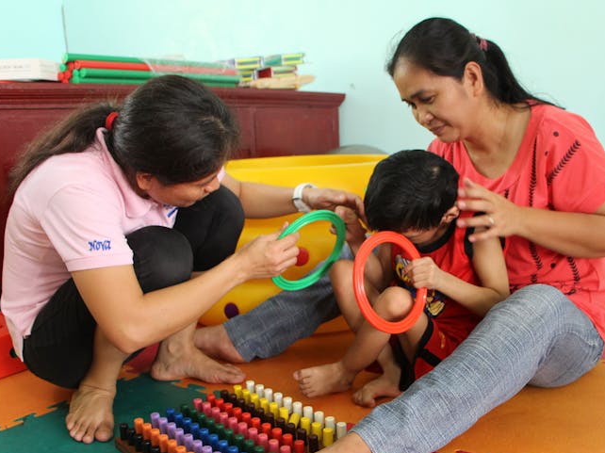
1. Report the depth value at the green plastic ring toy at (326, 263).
Approximately 2.166 metres
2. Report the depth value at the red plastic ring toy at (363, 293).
Approximately 1.914 metres
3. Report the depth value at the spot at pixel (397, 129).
Approximately 3.715 metres
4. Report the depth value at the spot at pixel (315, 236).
Approximately 2.510 metres
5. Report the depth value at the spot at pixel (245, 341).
Approximately 2.336 metres
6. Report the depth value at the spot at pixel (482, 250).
Approximately 1.995 metres
